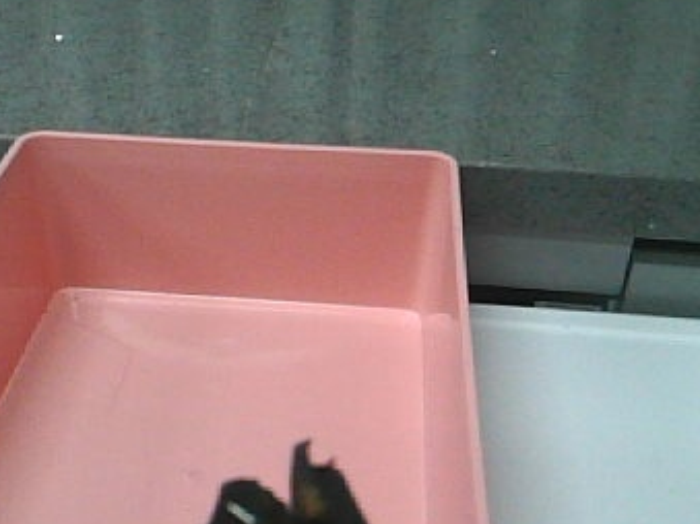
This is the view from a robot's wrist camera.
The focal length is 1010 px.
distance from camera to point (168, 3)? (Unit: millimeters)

around 753 mm

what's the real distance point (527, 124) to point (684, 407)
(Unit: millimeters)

around 183 mm

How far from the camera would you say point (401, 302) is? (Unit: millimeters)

around 591 mm

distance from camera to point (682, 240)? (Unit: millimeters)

around 587 mm

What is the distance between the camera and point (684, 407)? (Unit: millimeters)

around 546 mm

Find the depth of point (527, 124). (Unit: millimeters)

around 612 mm

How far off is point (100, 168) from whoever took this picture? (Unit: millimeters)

around 552 mm

